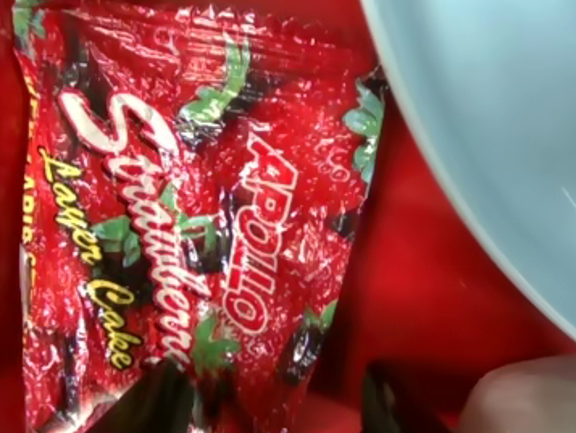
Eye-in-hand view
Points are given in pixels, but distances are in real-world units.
- the spot at (99,209) / the spot at (310,264) distance: 3.4 centimetres
- Euclidean distance the spot at (150,105) to the spot at (349,20): 3.3 centimetres
- the spot at (283,225) depth estimate: 8.2 centimetres
- the spot at (150,105) distance from viewpoint: 7.7 centimetres
- depth reading for the spot at (99,209): 8.2 centimetres
- estimated depth of the spot at (349,20): 7.9 centimetres
- the spot at (283,225) → the spot at (452,228) length: 2.9 centimetres
